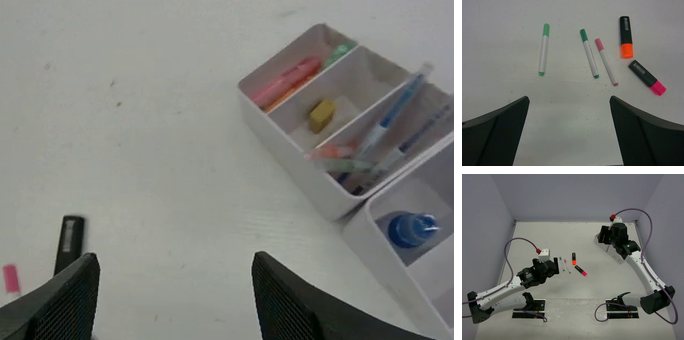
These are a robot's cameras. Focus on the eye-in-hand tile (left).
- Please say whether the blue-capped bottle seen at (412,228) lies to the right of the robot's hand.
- yes
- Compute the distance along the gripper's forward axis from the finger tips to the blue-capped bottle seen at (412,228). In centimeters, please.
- The fingertips would draw even with the blue-capped bottle seen at (412,228) after a forward move of 7.2 cm.
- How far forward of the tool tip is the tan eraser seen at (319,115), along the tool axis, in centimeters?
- The forward offset of the tan eraser seen at (319,115) from the gripper's fingertips along the approach axis is 22.0 cm.
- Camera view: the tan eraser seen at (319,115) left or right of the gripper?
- To reach the tan eraser seen at (319,115), the hand has to go right.
